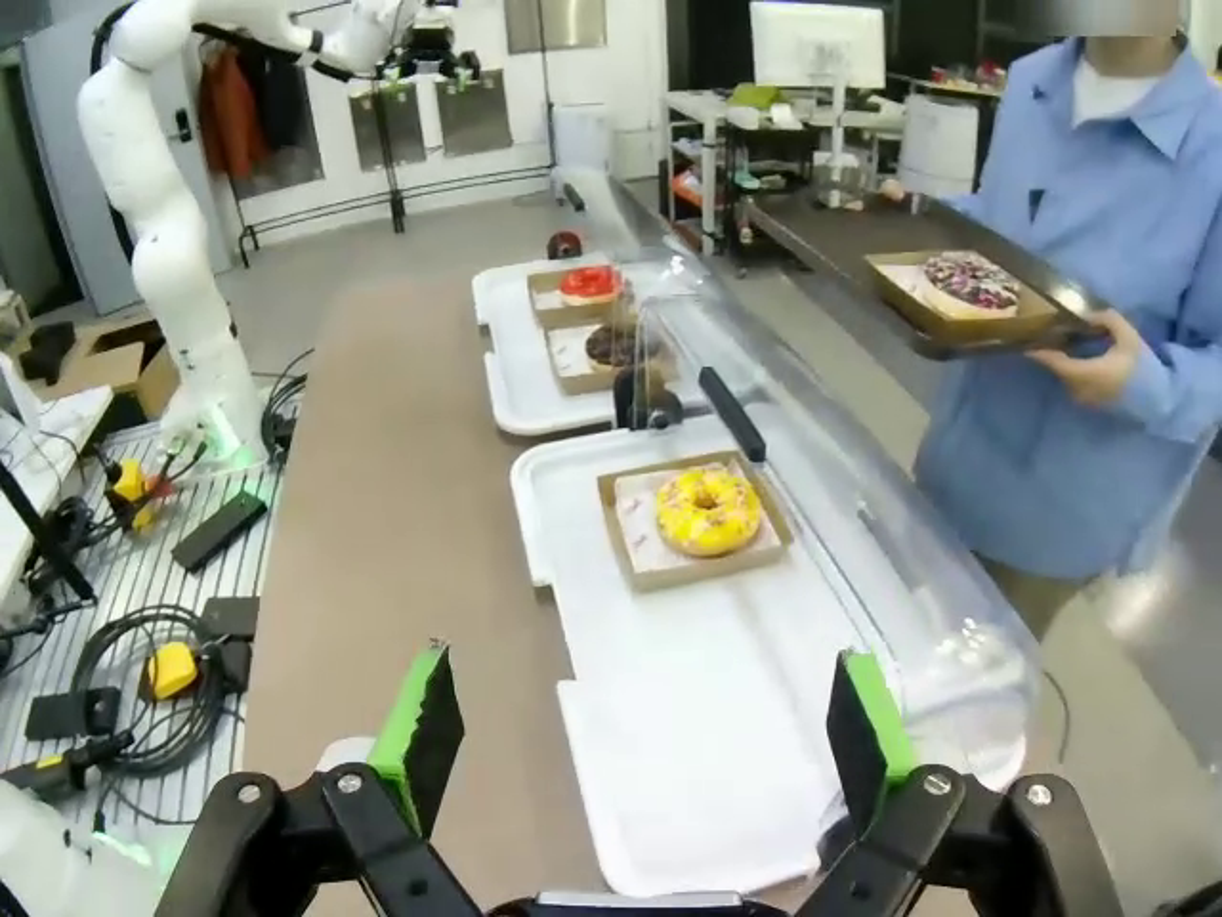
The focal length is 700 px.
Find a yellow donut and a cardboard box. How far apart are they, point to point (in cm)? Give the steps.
Yellow donut: at (707, 505), depth ~ 62.1 cm
Cardboard box: at (749, 558), depth ~ 57.3 cm
Difference in the image plane ~ 5.2 cm
Depth difference = 62.1 - 57.3 = 4.8 cm
Straight-line distance = sqrt(difference in the image plane**2 + depth difference**2) = sqrt(5.2**2 + 4.8**2) = 7.1 cm
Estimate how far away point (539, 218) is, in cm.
367.2
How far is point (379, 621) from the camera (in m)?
0.566
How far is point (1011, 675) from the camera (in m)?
0.319
